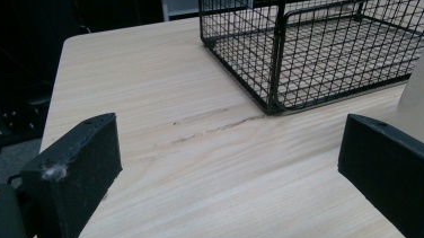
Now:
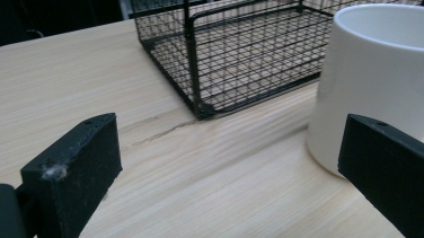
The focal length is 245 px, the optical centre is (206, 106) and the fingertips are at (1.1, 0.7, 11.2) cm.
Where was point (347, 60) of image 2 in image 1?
out of view
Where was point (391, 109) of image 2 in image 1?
out of view
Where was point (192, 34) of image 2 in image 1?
[283, 30]
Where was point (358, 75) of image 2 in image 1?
out of view
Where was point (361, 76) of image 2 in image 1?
out of view
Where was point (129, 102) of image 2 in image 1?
[197, 93]
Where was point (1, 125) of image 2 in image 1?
[82, 105]
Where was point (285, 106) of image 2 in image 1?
[355, 110]
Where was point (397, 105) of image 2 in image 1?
out of view
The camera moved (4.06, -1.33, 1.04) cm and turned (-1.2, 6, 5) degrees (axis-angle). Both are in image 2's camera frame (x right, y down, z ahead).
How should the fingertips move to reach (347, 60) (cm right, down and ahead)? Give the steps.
Match in image 1: out of view, so can't triangulate
Estimated depth ≈ 12.8 cm
Right of the camera = (x - centre x) × depth / focal length = (347 - 206) × 12.8 / 245 = 7.4 cm
Down from the camera = (y - centre y) × depth / focal length = (60 - 106) × 12.8 / 245 = -2.4 cm
From the fingertips = (right, down, depth) - fingertips = (7.4, -2.4, 12.8) - (1.1, 0.7, 11.2) = (6.3, -3.1, 1.6) cm
Would the fingertips close on that exact spot? no
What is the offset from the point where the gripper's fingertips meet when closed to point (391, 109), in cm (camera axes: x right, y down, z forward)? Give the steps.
Match in image 1: out of view, so can't triangulate
Estimated depth ≈ 12.5 cm
Right of the camera ≈ 9.6 cm
Down from the camera ≈ 0.2 cm
From the fingertips = (right, down, depth) - fingertips = (9.6, 0.2, 12.5) - (1.1, 0.7, 11.2) = (8.5, -0.5, 1.3) cm
Would the fingertips close on that exact spot? no
